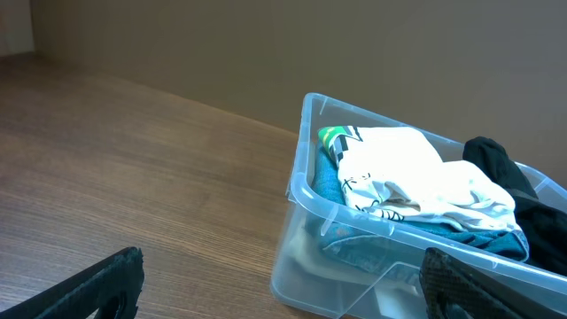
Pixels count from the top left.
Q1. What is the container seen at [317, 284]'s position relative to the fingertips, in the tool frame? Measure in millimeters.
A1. Right: 30 mm, down: 138 mm, forward: 108 mm.

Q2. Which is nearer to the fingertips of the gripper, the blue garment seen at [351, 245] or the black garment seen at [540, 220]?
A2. The blue garment.

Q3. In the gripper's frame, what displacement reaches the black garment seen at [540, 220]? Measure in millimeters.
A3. Right: 278 mm, down: 121 mm, forward: 178 mm.

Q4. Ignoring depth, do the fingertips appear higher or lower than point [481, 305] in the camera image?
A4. Higher.

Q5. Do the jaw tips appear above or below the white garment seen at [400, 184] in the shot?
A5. Below.

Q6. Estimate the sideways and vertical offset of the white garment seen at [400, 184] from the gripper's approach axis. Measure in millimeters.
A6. Right: 98 mm, down: 52 mm.

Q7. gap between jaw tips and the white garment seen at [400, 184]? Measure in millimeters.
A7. 175 mm.

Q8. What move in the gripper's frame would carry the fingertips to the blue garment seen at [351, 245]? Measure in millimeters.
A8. Right: 51 mm, down: 81 mm, forward: 96 mm.

